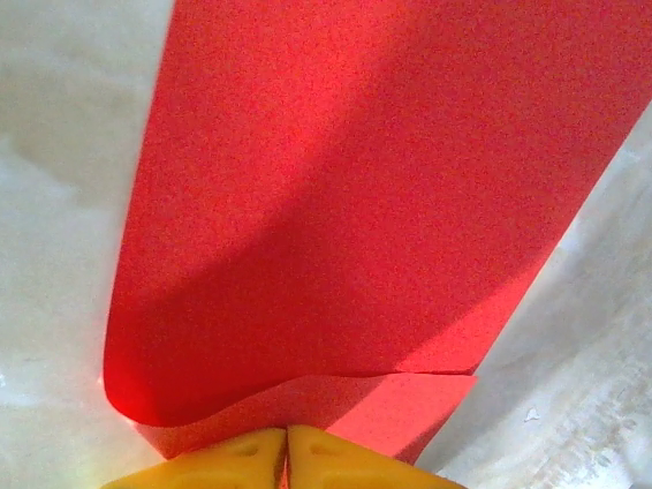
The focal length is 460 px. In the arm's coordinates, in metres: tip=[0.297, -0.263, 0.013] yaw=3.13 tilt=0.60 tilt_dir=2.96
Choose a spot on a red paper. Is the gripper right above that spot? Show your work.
Red paper: at (363, 175)
Spot straight below the gripper: (281, 445)
Error right in the picture ~ 0.015 m
Error up in the picture ~ 0.054 m
Picture right, in the arm's axes = (cos(yaw), sin(yaw)) = (cos(3.13), sin(3.13)) = (-1.000, 0.012)
Picture up, in the arm's axes = (-sin(yaw), cos(yaw)) = (-0.012, -1.000)
Move = error right * picture right + error up * picture up = 0.015 * (-1.000, 0.012) + 0.054 * (-0.012, -1.000) = (-0.016, -0.054) m
Target = tip + move = (0.297, -0.263) + (-0.016, -0.054) = (0.281, -0.317) m
Length of the move = sqrt((-0.016)**2 + (-0.054)**2) = 0.056 m
Lined up (within 0.02 m)? 0.056 >= 0.02, so no
